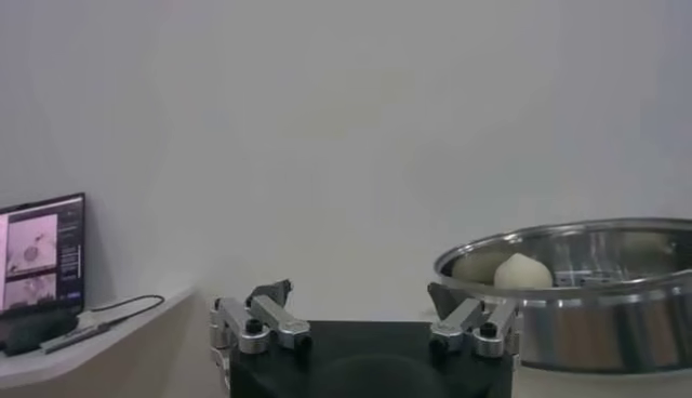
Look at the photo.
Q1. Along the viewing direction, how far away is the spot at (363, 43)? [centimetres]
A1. 73.9 cm

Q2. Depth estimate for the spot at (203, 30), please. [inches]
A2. 30.5 in

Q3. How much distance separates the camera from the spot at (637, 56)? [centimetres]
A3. 68.2 cm

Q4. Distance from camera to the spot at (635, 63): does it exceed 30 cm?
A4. yep

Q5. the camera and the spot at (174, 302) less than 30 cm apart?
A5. nope

